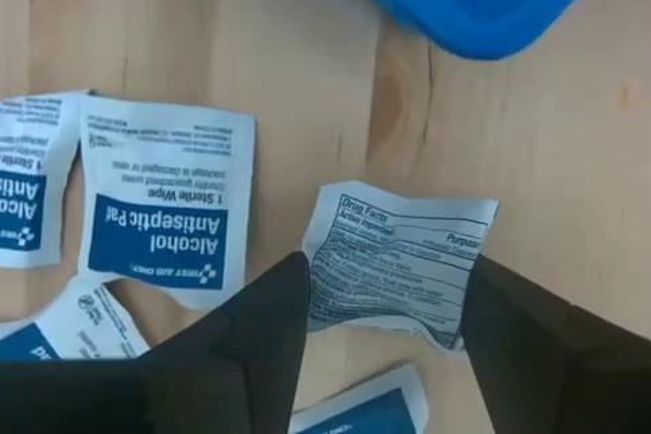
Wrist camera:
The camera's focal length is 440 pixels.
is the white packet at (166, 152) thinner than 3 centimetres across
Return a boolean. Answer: false
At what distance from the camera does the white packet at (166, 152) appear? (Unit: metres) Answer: 0.108 metres
